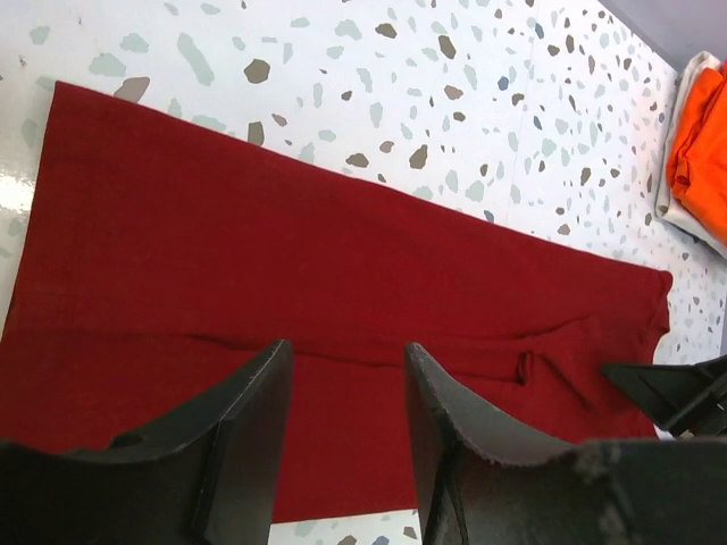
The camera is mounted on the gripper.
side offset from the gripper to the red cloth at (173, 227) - 10.9 centimeters to the left
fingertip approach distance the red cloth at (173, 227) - 11.7 centimeters
